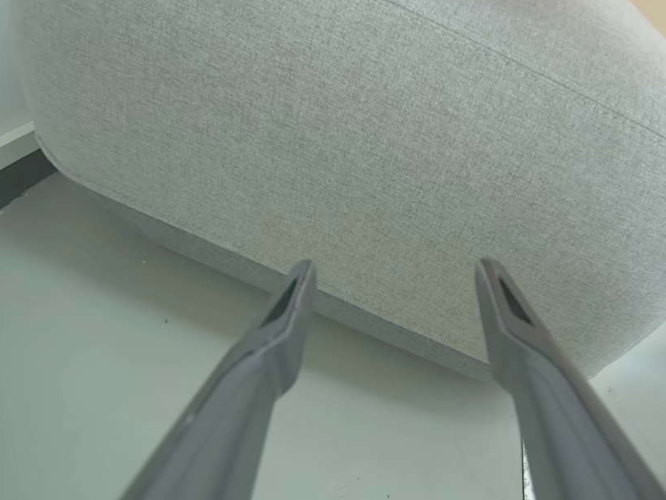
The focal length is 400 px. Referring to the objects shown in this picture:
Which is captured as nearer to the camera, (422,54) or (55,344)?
(422,54)

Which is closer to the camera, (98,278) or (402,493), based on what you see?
(402,493)

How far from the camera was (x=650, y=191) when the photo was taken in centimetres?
21.9

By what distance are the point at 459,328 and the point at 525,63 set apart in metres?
0.19

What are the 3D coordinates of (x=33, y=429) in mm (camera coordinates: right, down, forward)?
(-214, 129, 305)

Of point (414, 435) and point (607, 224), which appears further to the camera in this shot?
point (414, 435)

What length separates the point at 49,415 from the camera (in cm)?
31.4

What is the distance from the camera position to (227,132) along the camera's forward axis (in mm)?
269

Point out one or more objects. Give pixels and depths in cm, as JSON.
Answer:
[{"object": "seat", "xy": [374, 137], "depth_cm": 24.2}]

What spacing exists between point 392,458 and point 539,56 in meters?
0.33

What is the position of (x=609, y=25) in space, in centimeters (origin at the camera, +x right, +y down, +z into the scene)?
(19.1, -15.8, 25.4)

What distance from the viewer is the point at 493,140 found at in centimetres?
22.7

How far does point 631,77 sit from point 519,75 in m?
0.08

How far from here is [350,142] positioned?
248mm

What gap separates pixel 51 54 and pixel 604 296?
40.2cm

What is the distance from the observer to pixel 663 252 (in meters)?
0.23

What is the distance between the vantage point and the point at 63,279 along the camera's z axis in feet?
1.29

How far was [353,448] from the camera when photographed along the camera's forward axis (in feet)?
1.13
